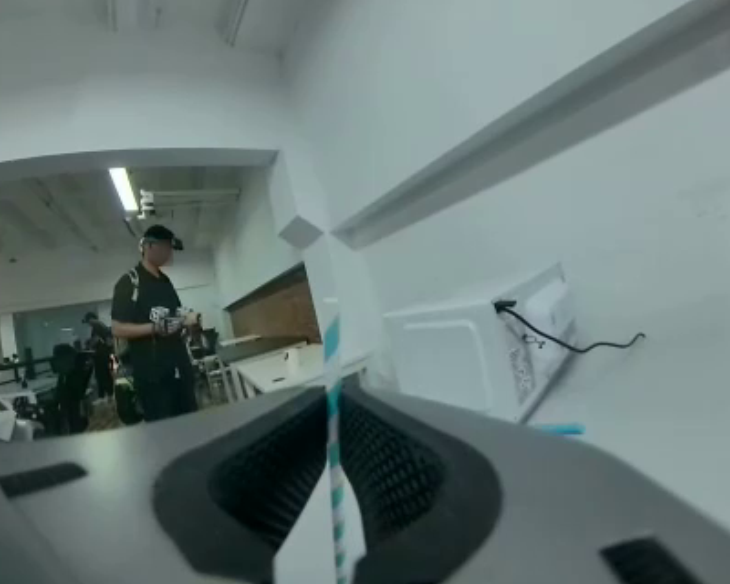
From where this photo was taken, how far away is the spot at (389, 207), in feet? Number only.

4.7

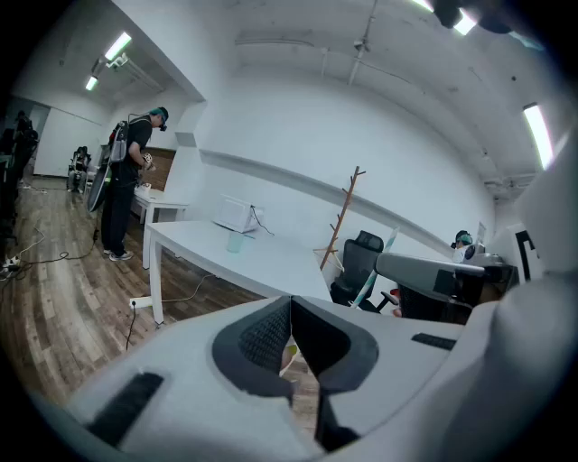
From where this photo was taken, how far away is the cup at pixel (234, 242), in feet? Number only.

2.1

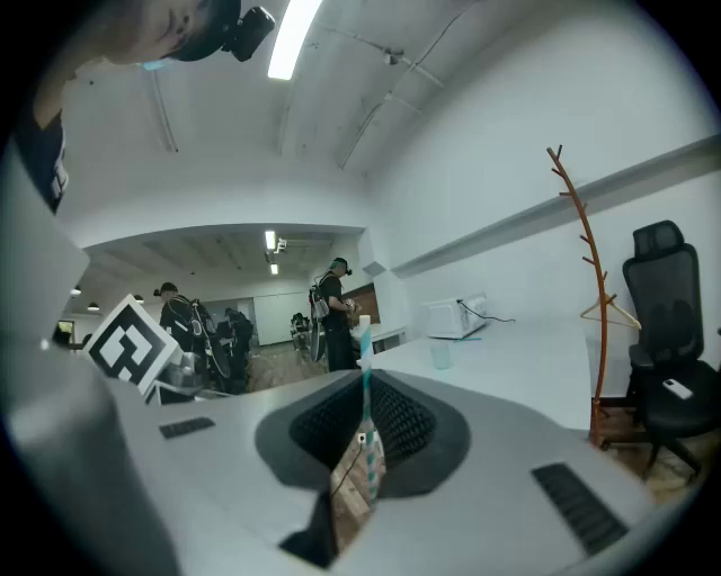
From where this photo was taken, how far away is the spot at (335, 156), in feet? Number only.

7.4

